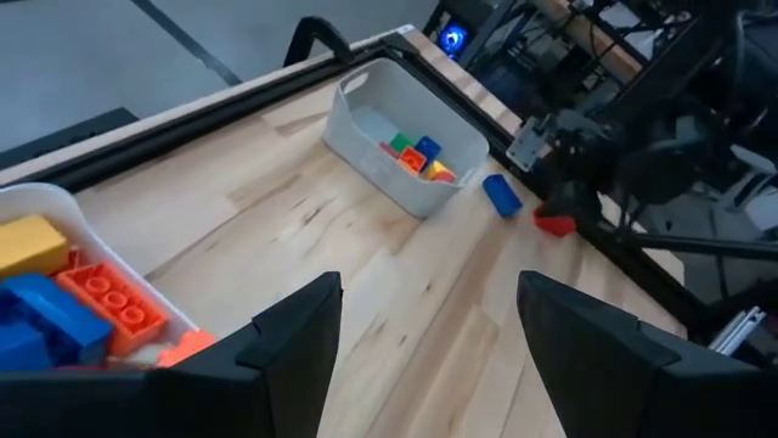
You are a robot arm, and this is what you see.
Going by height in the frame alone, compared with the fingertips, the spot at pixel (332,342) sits lower.
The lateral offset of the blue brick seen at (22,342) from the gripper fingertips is 21.2 cm to the left.
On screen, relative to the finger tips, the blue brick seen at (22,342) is lower.
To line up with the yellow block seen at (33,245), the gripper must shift left.
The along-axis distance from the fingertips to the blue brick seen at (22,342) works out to 8.0 cm.
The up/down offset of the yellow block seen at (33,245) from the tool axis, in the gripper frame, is 4.3 cm down.
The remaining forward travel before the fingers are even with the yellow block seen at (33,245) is 13.1 cm.
